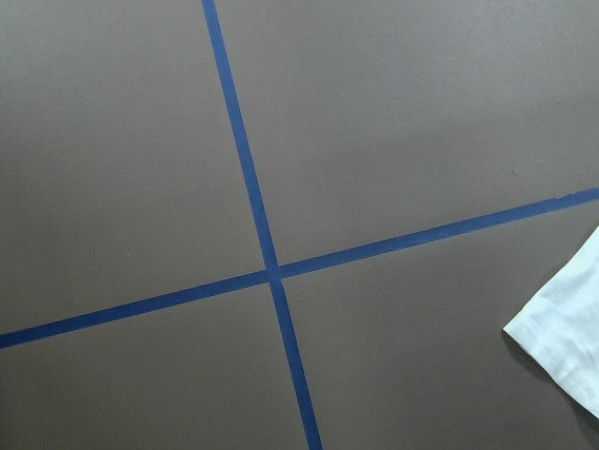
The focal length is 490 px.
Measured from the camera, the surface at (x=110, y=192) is 0.383 meters away.
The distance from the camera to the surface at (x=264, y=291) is 0.375 meters.
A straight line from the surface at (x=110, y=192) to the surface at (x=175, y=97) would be 0.092 meters long.
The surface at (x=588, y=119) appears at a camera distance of 0.399 meters.
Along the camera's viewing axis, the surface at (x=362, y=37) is 0.405 meters out.
